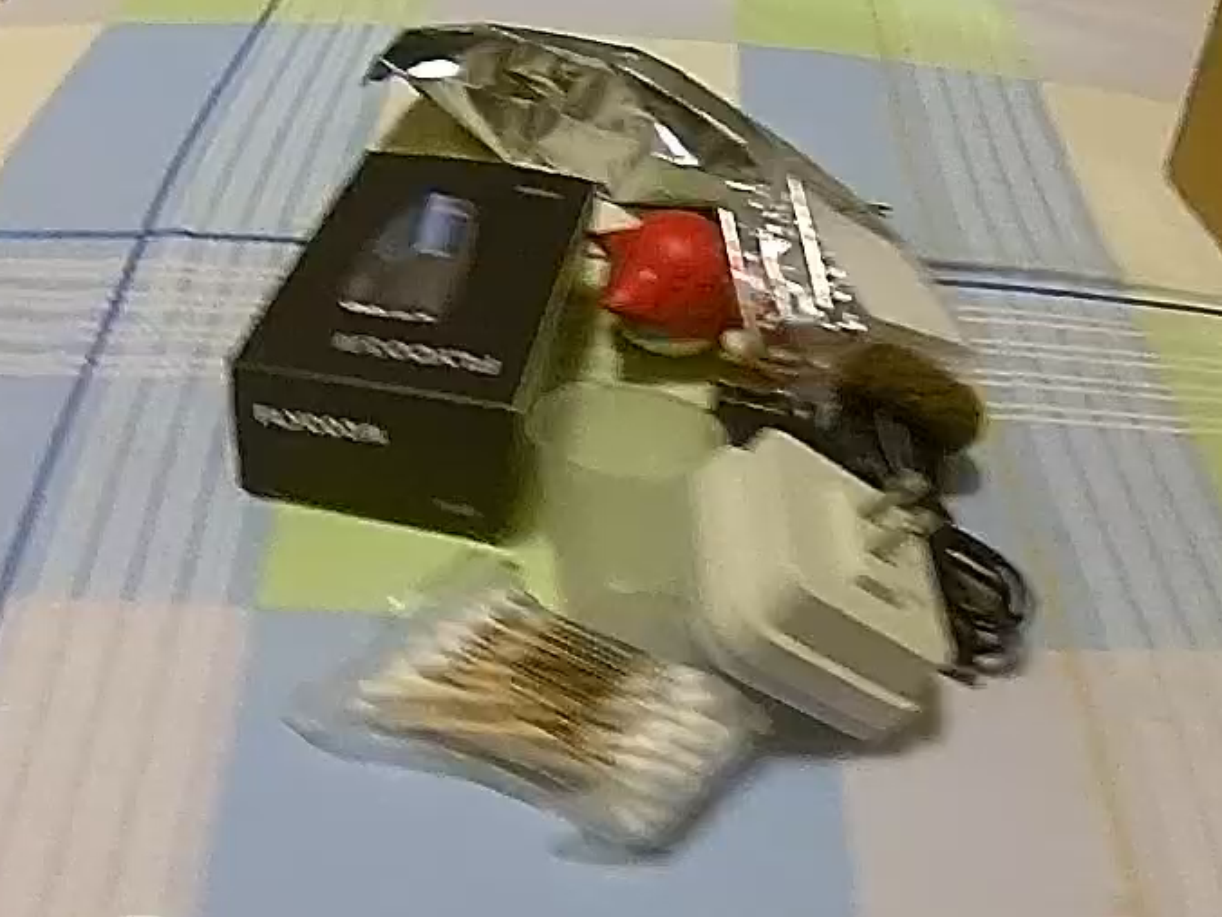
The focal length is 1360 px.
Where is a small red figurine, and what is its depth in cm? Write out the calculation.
Location: (671, 277)
Edges: (604, 290), (732, 272)
Size in the image = sqrt((732 - 604)^2 + (290 - 272)^2) = 129 px
True size ≈ 3.8 cm
Depth = focal length * true size / size in the image = 1360 * 3.8 / 129 = 40.1 cm
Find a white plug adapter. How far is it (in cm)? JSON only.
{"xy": [825, 594], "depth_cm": 29.9}
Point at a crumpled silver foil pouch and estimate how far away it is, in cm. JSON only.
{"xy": [545, 105], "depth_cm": 46.4}
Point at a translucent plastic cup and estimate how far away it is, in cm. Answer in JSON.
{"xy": [626, 485], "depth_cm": 38.5}
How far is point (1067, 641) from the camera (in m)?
0.36
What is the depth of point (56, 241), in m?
0.44
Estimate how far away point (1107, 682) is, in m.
0.35
